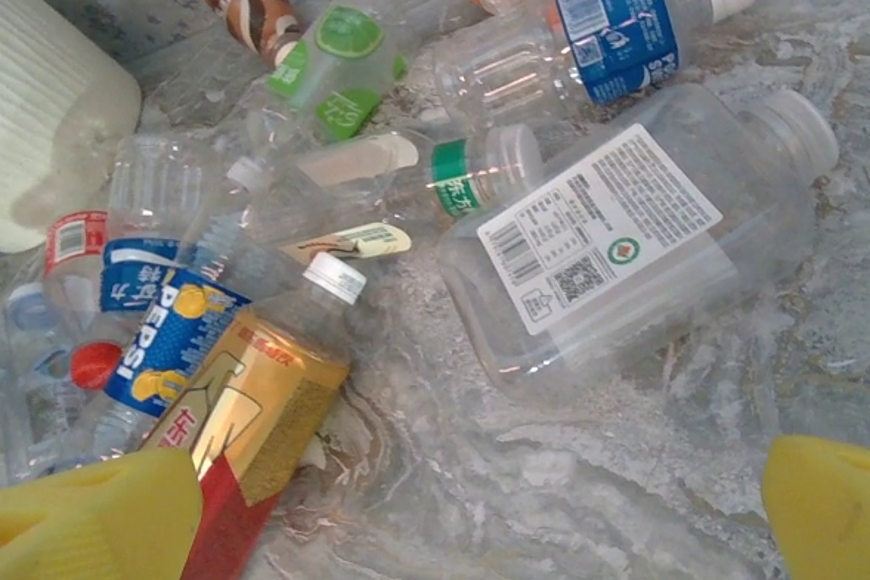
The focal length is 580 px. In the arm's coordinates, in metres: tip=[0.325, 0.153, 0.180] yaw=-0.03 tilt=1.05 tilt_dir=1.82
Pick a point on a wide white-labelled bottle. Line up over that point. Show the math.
Wide white-labelled bottle: pixel (724, 170)
Where the gripper would land: (668, 541)
Gap right in the picture ≈ 0.053 m
Gap up in the picture ≈ 0.121 m
Picture right, in the arm's axes = (cos(yaw), sin(yaw)) = (cos(-0.03), sin(-0.03)) = (1.000, -0.030)
Picture up, in the arm's axes = (-sin(yaw), cos(yaw)) = (0.030, 1.000)
Move = gap right · picture right + gap up · picture up = 0.053 · (1.000, -0.030) + 0.121 · (0.030, 1.000) = (0.057, 0.119) m
Goal = tip + move = (0.325, 0.153) + (0.057, 0.119) = (0.382, 0.272) m
Length of the move = √(0.057² + 0.119²) = 0.132 m
Lined up to begin with (within 0.02 m)? 0.132 ≥ 0.02, so no
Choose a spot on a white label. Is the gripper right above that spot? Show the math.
White label: pixel (622, 208)
Where the gripper would land: (668, 541)
Gap right in the picture ≈ 0.012 m (measured parallel to the ground, though from here the point appears left of the landing spot)
Gap up in the picture ≈ 0.117 m
Picture right, in the arm's axes = (cos(yaw), sin(yaw)) = (cos(-0.03), sin(-0.03)) = (1.000, -0.030)
Picture up, in the arm's axes = (-sin(yaw), cos(yaw)) = (0.030, 1.000)
Move = gap right · picture right + gap up · picture up = 0.012 · (1.000, -0.030) + 0.117 · (0.030, 1.000) = (0.016, 0.117) m
Goal = tip + move = (0.325, 0.153) + (0.016, 0.117) = (0.341, 0.270) m
Length of the move = √(0.016² + 0.117²) = 0.118 m
Lined up (within 0.02 m)? 0.118 ≥ 0.02, so no
